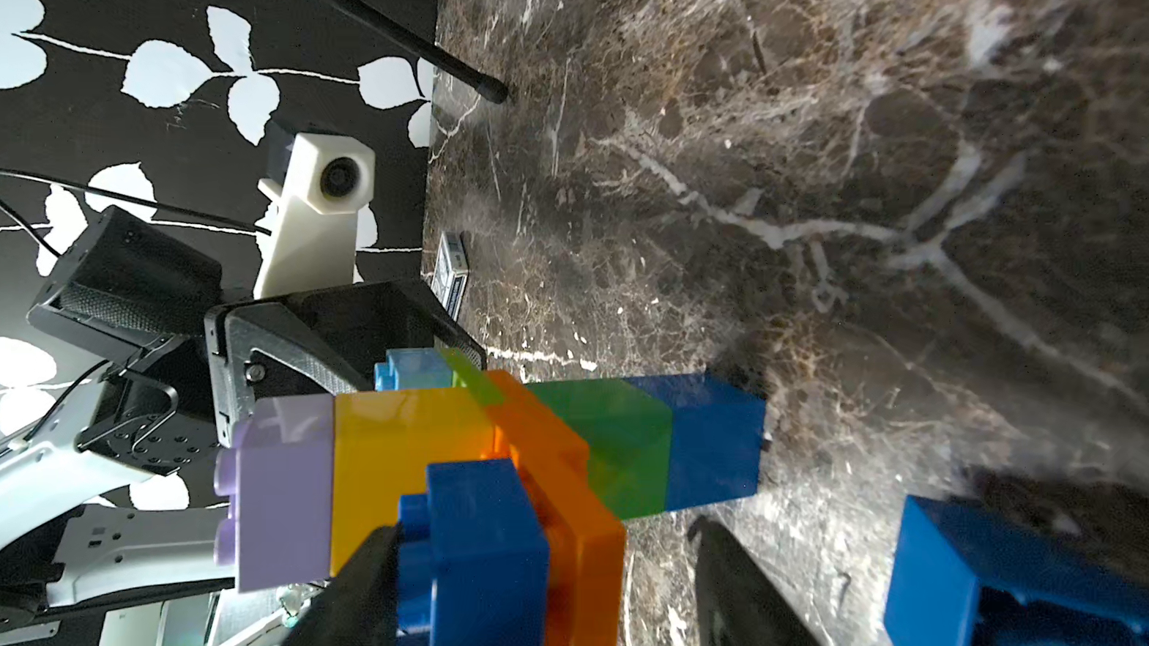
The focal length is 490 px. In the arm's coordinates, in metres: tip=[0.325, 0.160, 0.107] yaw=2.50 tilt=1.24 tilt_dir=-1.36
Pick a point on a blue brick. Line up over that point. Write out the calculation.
Blue brick: pixel (1038, 607)
Spot straight below the gripper: (869, 501)
Offset right in the picture ≈ 0.040 m
Offset up in the picture ≈ -0.009 m
Picture right, in the arm's axes = (cos(yaw), sin(yaw)) = (cos(2.50), sin(2.50)) = (-0.801, 0.598)
Picture up, in the arm's axes = (-sin(yaw), cos(yaw)) = (-0.598, -0.801)
Move = offset right × picture right + offset up × picture up = 0.040 × (-0.801, 0.598) + (-0.009) × (-0.598, -0.801) = (-0.027, 0.031) m
Goal = tip + move = (0.325, 0.160) + (-0.027, 0.031) = (0.298, 0.191) m
Distance to move = √((-0.027)² + 0.031²) = 0.041 m
Already lined up (within 0.02 m)? 0.041 ≥ 0.02, so no
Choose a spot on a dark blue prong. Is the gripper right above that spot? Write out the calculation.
Dark blue prong: pixel (476, 561)
Spot straight below the gripper: (869, 501)
Offset right in the picture ≈ 0.010 m (measured in the arm's xy plane; from this camera angle, the point appears left of the landing spot)
Offset up in the picture ≈ 0.003 m
Picture right, in the arm's axes = (cos(yaw), sin(yaw)) = (cos(2.50), sin(2.50)) = (-0.801, 0.598)
Picture up, in the arm's axes = (-sin(yaw), cos(yaw)) = (-0.598, -0.801)
Move = offset right × picture right + offset up × picture up = 0.010 × (-0.801, 0.598) + 0.003 × (-0.598, -0.801) = (-0.010, 0.004) m
Goal = tip + move = (0.325, 0.160) + (-0.010, 0.004) = (0.315, 0.164) m
Distance to move = √((-0.010)² + 0.004²) = 0.011 m
Lined up (within 0.02 m)? 0.011 < 0.02, so yes
